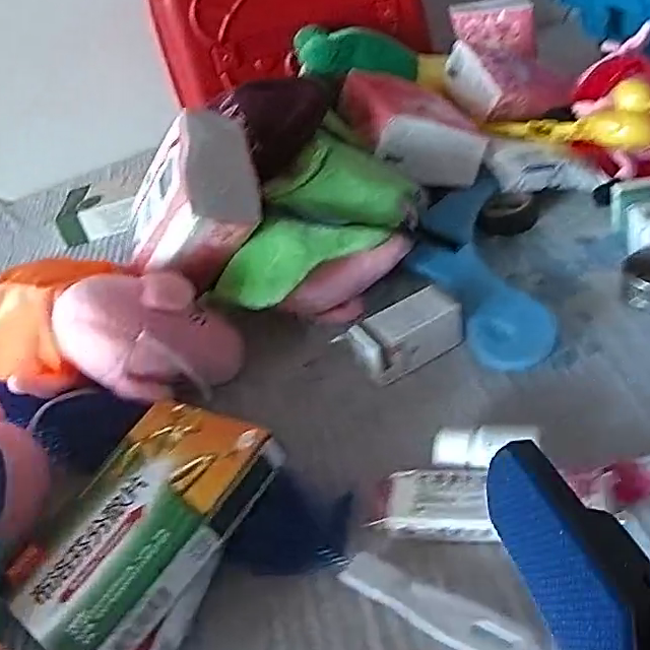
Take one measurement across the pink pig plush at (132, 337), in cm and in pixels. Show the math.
Actual span ≈ 10.6 cm
Endpoints: (57, 343), (233, 329)
Span in pixels = √((233 − 57)² + (343 − 329)²) = 177 px
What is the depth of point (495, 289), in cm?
36.4
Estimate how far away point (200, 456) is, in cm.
27.8
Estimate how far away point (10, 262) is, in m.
0.657
